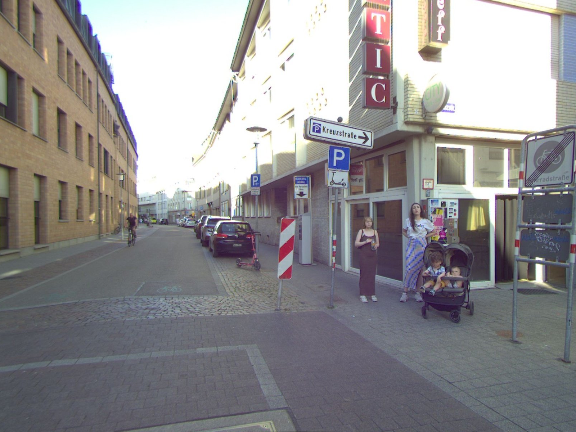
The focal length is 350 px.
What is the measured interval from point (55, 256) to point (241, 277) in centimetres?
1003

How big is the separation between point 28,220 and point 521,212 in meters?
18.4

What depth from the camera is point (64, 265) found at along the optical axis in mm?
11815

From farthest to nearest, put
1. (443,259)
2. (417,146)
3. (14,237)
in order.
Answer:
(14,237) > (417,146) > (443,259)

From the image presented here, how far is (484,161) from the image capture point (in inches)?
870

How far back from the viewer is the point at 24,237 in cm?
1555

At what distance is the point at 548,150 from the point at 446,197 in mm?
2664

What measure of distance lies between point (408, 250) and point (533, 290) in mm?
2987

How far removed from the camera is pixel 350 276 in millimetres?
8948

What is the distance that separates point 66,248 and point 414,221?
57.1 feet

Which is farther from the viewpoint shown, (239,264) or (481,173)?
(481,173)

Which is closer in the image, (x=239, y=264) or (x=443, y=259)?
(x=443, y=259)

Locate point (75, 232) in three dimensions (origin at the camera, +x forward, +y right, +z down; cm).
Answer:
(2221, -1298, 96)

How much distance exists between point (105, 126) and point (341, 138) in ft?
104

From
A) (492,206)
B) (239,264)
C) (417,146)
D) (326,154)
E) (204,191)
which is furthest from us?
(204,191)

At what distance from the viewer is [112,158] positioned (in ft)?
122

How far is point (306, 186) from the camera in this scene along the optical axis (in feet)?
39.1

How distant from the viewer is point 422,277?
18.8 feet

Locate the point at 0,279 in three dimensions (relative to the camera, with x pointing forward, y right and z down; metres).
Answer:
(9.55, -7.49, 1.60)

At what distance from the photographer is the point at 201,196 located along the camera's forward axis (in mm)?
65757

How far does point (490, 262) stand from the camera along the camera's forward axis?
7517mm

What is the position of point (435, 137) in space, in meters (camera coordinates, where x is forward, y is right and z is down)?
(7.25, 3.06, -1.57)
